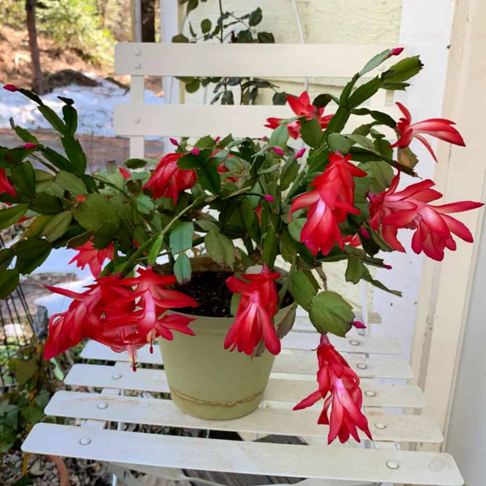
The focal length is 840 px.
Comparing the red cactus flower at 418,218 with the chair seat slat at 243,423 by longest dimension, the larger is the chair seat slat.
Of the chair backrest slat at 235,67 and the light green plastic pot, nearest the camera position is the light green plastic pot.
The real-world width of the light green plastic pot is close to 162 mm.
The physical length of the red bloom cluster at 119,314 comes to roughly 125 mm.
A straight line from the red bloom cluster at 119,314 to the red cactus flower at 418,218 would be 262 mm long.
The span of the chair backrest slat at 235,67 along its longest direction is 401 mm.
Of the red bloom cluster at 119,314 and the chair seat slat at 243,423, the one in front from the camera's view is the red bloom cluster.
